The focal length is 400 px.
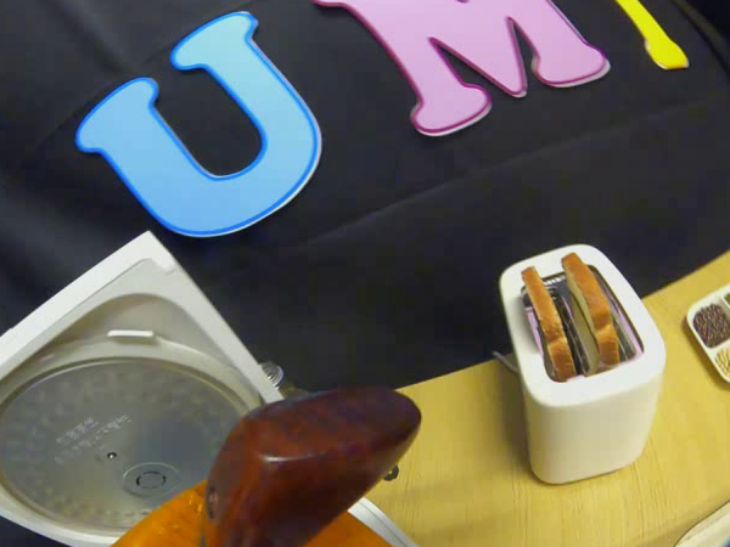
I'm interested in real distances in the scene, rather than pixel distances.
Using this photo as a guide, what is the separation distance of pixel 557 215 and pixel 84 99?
68.2 centimetres

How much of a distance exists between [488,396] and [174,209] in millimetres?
507

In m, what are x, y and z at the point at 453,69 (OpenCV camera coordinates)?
(0.139, -0.297, 0.441)

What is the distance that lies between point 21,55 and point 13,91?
0.226 ft

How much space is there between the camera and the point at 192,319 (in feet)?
0.59

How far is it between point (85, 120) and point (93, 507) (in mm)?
522

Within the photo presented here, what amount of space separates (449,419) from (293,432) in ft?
1.55

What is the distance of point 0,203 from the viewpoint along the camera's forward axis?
41.5 centimetres

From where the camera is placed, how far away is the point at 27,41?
29.9cm

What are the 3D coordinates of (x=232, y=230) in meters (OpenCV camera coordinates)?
(-0.173, -0.067, 0.496)

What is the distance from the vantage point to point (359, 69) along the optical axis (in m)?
0.44

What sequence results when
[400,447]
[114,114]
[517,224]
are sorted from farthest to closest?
[517,224] > [114,114] > [400,447]

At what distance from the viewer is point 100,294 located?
0.477 ft

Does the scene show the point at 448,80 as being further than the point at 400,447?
Yes

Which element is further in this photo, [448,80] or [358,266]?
[358,266]

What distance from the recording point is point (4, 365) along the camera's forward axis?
119 millimetres

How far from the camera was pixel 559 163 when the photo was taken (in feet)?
1.60

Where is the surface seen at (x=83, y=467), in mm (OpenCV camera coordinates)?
(-165, 139, 166)

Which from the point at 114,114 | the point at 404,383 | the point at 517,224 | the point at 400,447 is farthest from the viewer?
the point at 404,383

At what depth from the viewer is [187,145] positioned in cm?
44.8

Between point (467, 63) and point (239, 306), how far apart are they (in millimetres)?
509

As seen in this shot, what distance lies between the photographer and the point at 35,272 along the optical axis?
0.45 meters
